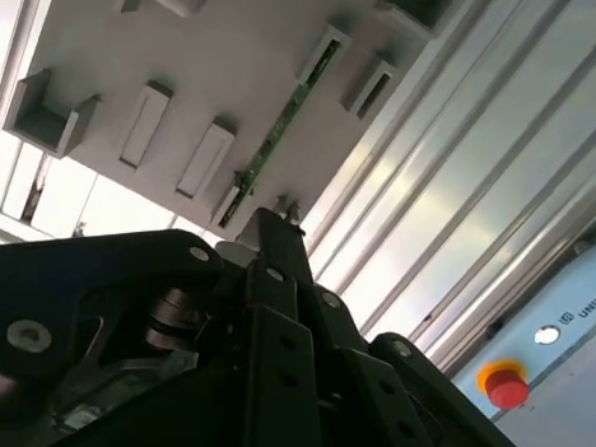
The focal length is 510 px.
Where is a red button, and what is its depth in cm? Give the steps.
Pixel: (506, 390)
Opposite edges: (488, 395), (526, 382)
Size in pixels = √((526 - 488)² + (395 - 382)²) = 40 px
True size ≈ 2.9 cm
Distance from the camera = focal length × true size / size in pixels = 510 × 2.9 / 40 = 37.0 cm
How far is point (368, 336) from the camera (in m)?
0.422
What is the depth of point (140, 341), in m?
0.110
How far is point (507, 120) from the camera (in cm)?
32.7
